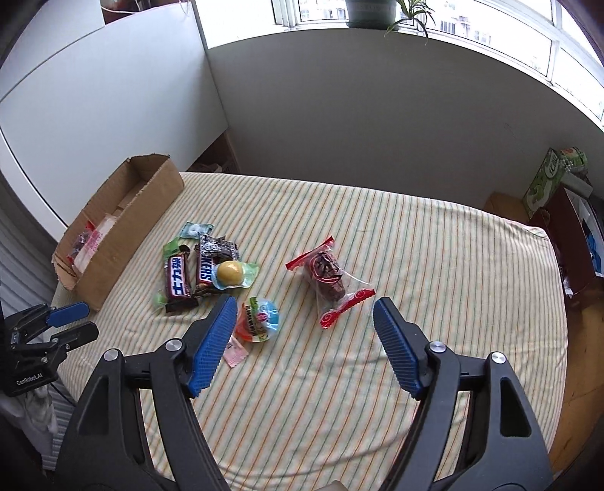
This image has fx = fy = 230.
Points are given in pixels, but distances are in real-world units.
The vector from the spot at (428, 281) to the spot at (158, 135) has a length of sixty-five centimetres.
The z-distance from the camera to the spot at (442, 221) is twenty-four centimetres.
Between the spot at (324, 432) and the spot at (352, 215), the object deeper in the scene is the spot at (352, 215).
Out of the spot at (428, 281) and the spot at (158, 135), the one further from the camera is the spot at (158, 135).
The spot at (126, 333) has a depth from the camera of twenty centimetres.
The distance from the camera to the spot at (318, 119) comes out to sixty-three centimetres.
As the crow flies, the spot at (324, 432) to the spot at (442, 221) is twenty-five centimetres.
